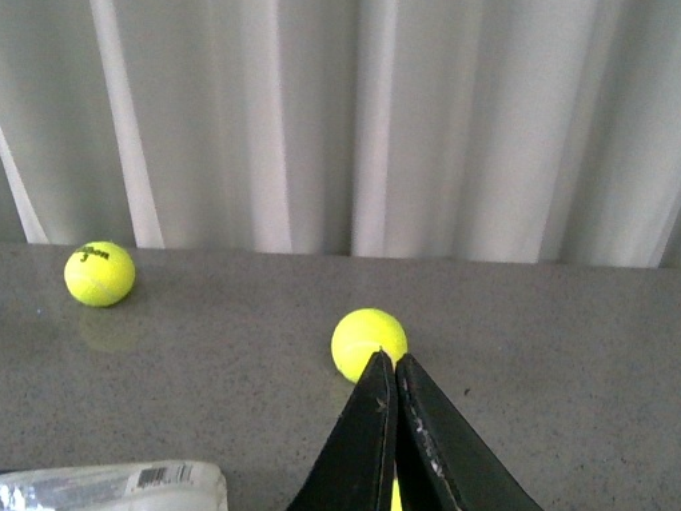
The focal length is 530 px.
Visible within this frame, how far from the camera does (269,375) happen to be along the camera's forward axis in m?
0.498

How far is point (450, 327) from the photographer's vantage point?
56.7 cm

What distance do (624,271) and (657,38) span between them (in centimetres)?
27.9

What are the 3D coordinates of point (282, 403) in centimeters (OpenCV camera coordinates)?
(-5.1, 13.0, 46.7)

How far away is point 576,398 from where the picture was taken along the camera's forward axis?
48.4cm

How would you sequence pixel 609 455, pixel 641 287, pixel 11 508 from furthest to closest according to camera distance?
pixel 641 287 → pixel 609 455 → pixel 11 508

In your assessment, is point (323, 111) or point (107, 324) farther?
point (323, 111)

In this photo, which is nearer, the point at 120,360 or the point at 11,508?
the point at 11,508

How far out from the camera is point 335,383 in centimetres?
49.0

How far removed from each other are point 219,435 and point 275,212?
0.302 meters

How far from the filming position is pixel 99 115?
626 mm

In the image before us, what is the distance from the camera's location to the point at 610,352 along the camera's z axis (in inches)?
21.23

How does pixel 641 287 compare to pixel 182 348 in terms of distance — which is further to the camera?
pixel 641 287

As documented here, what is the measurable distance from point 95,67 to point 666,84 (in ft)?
2.052

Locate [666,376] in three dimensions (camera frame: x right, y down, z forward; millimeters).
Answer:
(314, 117, 512)

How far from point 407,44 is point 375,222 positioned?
0.214 meters

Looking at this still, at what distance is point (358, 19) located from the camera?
0.558m

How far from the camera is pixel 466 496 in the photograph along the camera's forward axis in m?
0.065

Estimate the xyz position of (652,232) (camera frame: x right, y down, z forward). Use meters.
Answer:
(0.390, -0.028, 0.663)

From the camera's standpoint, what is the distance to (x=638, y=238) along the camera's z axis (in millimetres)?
669

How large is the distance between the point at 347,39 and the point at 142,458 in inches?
18.02

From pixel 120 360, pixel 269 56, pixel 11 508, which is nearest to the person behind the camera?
pixel 11 508

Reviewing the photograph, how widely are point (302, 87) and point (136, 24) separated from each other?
179 mm
